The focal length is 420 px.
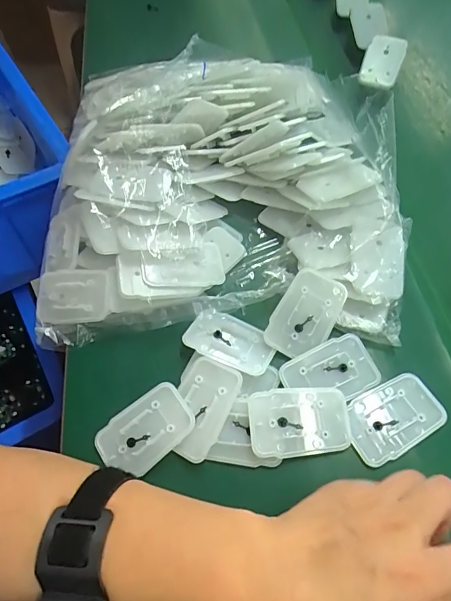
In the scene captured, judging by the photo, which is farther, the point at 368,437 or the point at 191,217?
the point at 191,217

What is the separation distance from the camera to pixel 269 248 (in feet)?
1.218

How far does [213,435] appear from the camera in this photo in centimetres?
28.9

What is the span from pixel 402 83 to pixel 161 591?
50.9 centimetres

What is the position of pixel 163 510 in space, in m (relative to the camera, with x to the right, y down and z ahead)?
(-0.034, 0.115, 0.229)

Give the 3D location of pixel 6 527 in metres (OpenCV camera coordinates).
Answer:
(-0.117, 0.121, 0.223)

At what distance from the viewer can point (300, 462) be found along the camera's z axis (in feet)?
0.939

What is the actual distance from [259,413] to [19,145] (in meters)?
0.482

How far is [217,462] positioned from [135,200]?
0.214 m

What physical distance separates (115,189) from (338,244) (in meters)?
0.185

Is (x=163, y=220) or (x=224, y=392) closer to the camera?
(x=224, y=392)

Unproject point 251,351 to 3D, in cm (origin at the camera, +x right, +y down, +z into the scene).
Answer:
(2.0, 3.9, 32.3)

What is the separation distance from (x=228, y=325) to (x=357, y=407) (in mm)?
113

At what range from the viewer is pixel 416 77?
1.544 ft

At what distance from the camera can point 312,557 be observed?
20.8cm

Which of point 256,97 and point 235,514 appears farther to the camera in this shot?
point 256,97

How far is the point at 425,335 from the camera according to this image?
1.047 ft

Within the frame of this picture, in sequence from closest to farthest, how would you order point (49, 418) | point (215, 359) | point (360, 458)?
1. point (360, 458)
2. point (215, 359)
3. point (49, 418)

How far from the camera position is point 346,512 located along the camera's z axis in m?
0.227

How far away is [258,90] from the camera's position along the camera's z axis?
1.230ft

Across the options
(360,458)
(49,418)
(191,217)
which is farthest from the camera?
(49,418)

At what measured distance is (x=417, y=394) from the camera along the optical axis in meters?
0.300

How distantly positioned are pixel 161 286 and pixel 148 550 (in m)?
0.187
